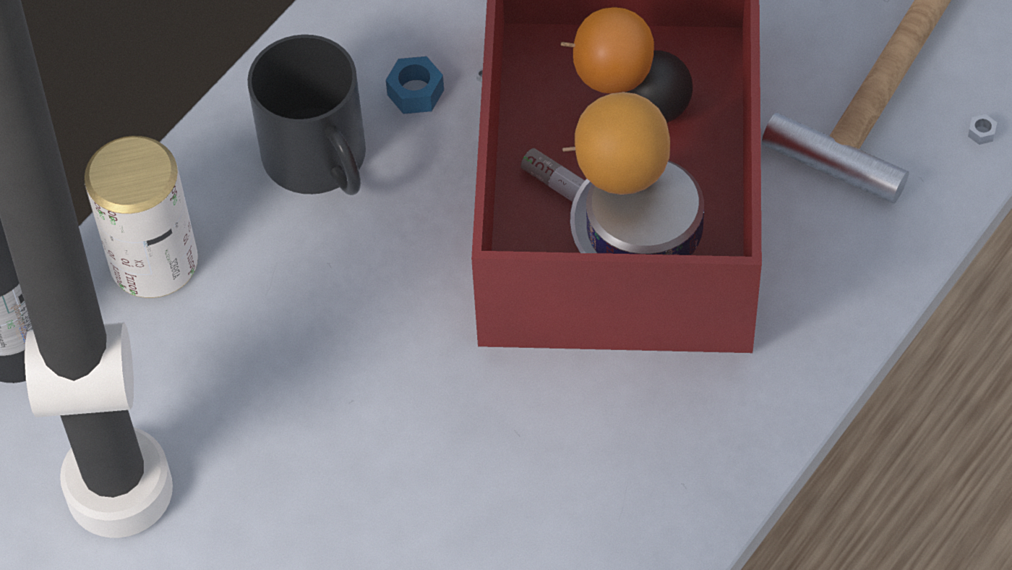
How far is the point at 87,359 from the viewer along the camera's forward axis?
168.8 cm

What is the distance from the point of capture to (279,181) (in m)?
2.004

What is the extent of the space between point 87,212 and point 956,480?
0.919 metres

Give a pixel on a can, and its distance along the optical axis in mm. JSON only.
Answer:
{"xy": [648, 217], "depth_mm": 1896}

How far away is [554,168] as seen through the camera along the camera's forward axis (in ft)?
6.512

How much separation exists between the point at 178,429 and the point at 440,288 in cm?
22.0

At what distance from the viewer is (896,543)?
265.1 centimetres

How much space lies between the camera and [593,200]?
1906mm

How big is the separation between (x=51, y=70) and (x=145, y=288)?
56.9 cm

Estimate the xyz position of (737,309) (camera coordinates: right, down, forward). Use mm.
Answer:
(164, 17, 1869)

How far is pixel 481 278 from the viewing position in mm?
1849

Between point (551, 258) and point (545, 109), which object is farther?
point (545, 109)

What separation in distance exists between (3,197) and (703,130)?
0.645m

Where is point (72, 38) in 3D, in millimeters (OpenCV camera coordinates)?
(-402, -228, 2455)

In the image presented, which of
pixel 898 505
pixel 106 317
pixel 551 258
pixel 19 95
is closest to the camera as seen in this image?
pixel 19 95

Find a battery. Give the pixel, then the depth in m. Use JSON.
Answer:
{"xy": [551, 173], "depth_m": 1.983}

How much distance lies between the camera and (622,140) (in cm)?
185.2

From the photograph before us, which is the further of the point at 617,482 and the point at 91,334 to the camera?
the point at 617,482

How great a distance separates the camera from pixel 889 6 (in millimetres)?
2083
